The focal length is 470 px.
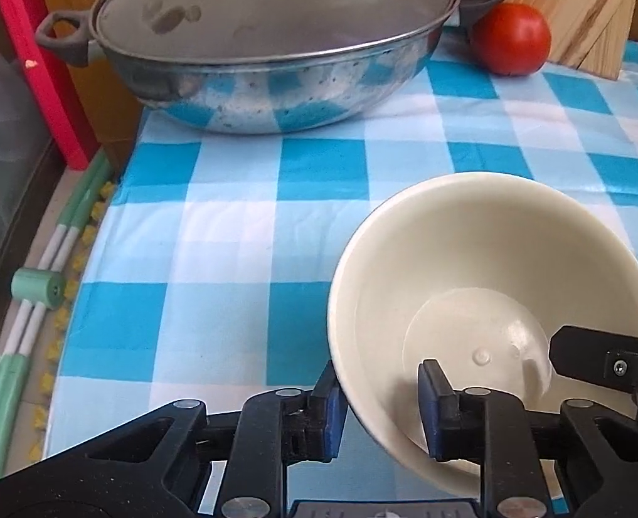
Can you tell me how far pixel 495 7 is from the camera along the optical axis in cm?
33.0

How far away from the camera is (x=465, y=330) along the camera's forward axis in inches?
6.68

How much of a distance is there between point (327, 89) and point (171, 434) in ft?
0.697

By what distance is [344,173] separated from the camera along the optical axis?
0.947 ft

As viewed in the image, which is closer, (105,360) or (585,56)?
(105,360)

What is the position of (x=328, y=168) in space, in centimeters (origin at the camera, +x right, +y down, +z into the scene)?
(0.5, -5.7, 29.2)

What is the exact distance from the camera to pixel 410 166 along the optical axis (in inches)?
11.53

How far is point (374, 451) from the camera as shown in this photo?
0.624 ft

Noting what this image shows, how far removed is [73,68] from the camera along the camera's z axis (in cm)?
52.2

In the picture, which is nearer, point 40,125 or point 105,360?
point 105,360

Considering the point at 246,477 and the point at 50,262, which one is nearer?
the point at 246,477

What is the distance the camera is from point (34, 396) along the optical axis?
1.692ft

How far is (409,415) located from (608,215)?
0.215 meters

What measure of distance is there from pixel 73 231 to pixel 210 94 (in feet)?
1.689

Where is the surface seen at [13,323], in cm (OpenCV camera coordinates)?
(-44.9, 9.0, 57.3)

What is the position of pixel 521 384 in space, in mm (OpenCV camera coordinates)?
(75, 48, 160)

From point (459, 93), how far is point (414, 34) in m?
0.117

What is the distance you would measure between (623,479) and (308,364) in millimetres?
169

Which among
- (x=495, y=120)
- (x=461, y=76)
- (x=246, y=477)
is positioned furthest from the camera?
(x=461, y=76)

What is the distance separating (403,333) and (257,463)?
0.101 m

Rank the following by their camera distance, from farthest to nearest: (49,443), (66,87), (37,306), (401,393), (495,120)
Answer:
(66,87)
(37,306)
(495,120)
(49,443)
(401,393)

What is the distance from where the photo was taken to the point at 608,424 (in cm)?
7.8

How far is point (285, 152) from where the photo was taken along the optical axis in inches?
11.84
